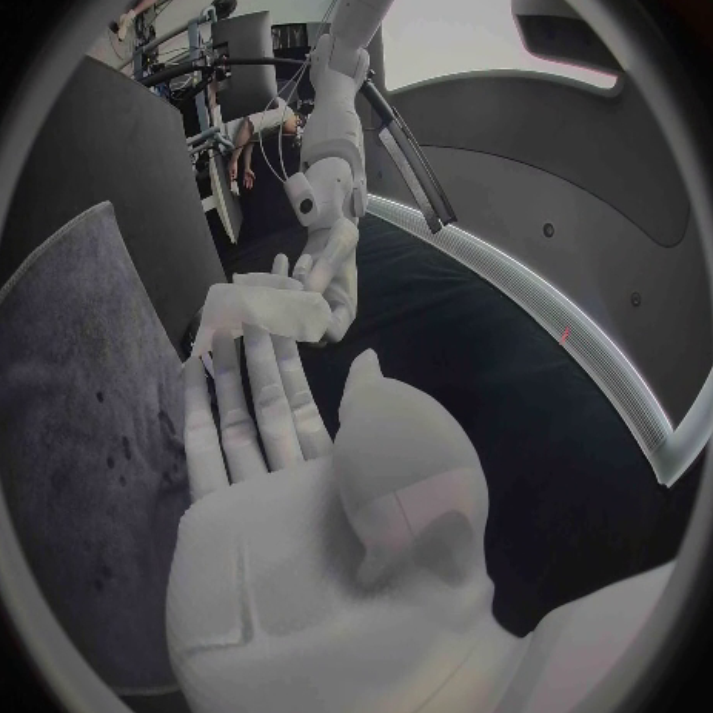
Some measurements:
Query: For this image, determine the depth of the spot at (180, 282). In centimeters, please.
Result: Roughly 27.4 cm
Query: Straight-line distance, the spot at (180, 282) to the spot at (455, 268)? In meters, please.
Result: Roughly 1.537 m
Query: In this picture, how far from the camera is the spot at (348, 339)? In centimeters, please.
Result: Roughly 105.2 cm
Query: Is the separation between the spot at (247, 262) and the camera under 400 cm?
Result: Yes
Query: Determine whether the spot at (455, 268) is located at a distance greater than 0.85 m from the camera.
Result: Yes
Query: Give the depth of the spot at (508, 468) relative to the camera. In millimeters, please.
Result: Roughly 641 mm
